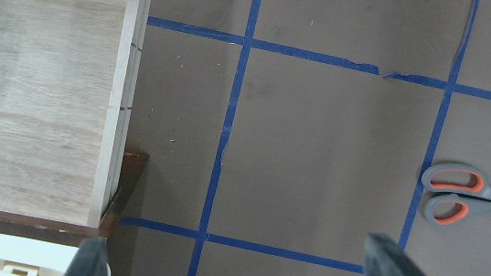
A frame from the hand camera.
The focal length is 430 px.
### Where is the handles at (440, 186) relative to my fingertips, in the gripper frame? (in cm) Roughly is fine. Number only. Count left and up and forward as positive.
(-26, -8, 33)

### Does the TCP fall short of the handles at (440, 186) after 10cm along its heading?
Yes.

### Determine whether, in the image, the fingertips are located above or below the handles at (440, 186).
Below.

